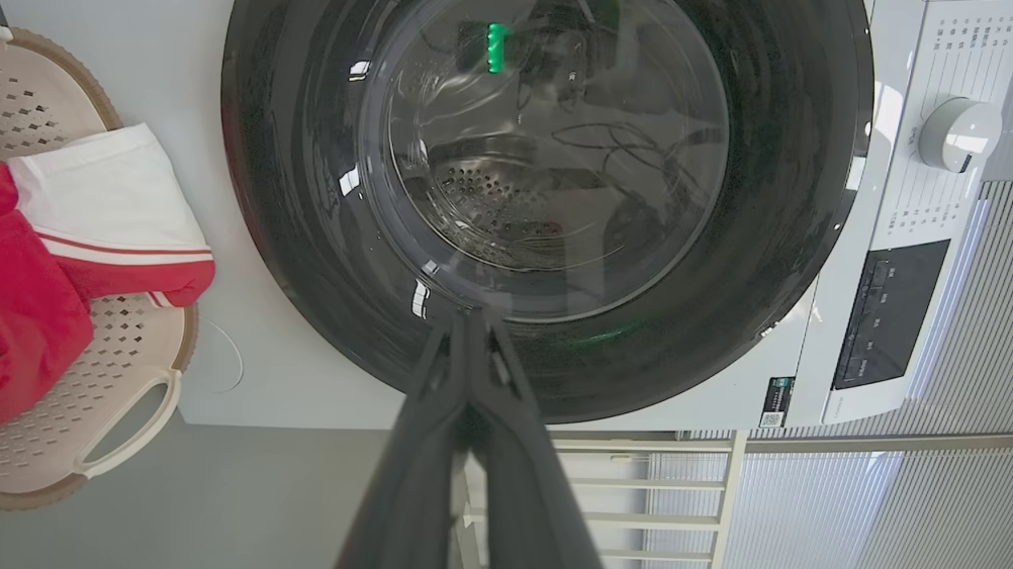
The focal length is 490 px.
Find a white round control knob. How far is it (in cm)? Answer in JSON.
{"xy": [958, 134], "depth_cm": 32.0}
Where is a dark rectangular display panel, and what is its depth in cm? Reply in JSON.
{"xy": [889, 311], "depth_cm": 39.4}
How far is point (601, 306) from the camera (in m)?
0.42
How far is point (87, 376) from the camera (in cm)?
40.1
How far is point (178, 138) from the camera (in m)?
0.41
